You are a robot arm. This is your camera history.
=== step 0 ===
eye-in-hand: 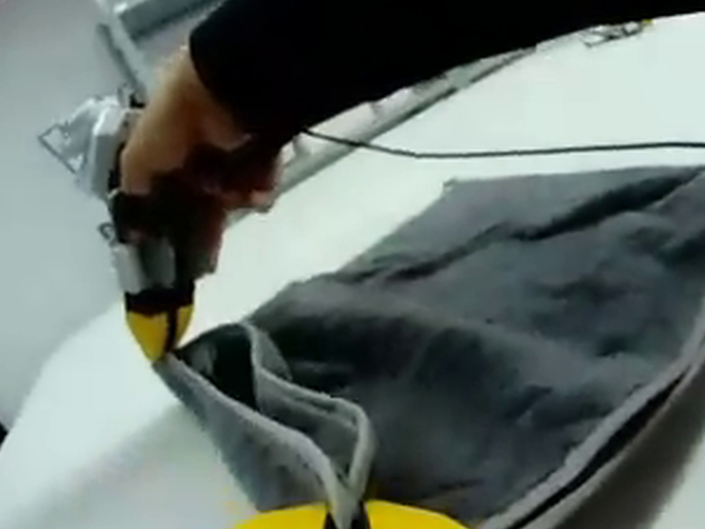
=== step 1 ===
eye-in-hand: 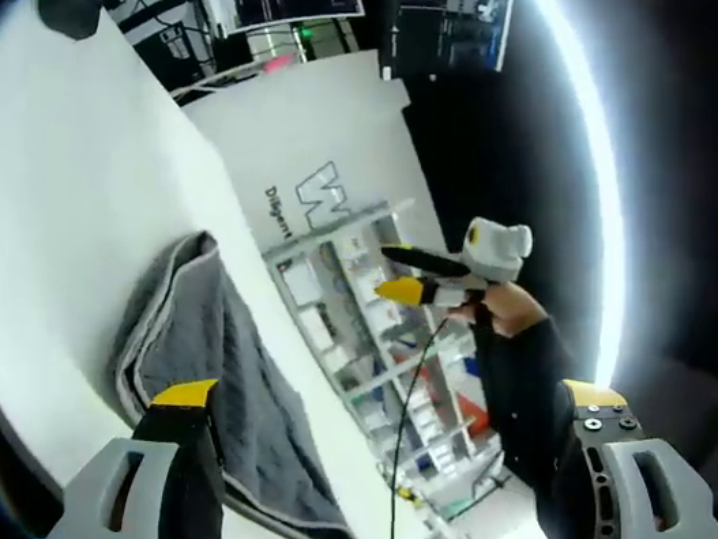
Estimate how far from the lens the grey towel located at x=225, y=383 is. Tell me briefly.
Approximately 22.8cm.
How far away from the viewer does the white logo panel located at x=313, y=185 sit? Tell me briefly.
About 282.0cm.
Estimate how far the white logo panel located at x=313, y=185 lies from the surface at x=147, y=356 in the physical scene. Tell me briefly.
Approximately 284.6cm.
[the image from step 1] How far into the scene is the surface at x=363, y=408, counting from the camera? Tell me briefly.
Close to 318.7cm.
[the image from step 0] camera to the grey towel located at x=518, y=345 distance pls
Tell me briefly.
Roughly 21.8cm.
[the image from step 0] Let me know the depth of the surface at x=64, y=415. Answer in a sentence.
It's about 51.4cm away.
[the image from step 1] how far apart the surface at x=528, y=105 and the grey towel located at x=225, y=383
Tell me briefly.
264.3cm or so.
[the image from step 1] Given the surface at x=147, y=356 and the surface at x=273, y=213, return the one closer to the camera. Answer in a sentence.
The surface at x=147, y=356 is the nearer one.
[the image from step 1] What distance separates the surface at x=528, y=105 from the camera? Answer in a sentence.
Its depth is about 182.1cm.
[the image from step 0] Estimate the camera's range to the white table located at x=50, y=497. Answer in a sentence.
It's 32.6cm away.
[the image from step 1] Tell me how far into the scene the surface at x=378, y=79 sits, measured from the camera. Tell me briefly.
265.5cm.
